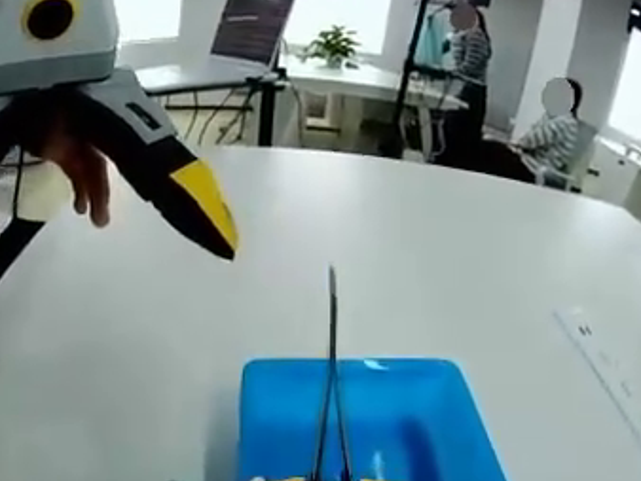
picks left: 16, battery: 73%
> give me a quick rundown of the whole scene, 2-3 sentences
A blue tray with a thin, scissor-like metal tool sits on a large white table. A gripper with black and yellow fingertips reaches in from the upper left, with a hand beside it. In the background, two people in striped tops are near desks, along with a screen and a potted plant.
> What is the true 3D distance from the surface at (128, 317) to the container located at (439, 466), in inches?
The straight-line distance between the surface at (128, 317) and the container located at (439, 466) is 10.0 in.
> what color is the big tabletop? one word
White
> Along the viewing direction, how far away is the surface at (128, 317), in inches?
From the viewpoint of this photo, the surface at (128, 317) is 11.5 in away.
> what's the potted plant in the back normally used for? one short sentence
It's normally used to decorate a room.
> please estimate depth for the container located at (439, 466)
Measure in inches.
Measured from the camera, the container located at (439, 466) is 7.8 in away.
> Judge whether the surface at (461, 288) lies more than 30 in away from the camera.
No.
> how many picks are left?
There are 16 picks left.
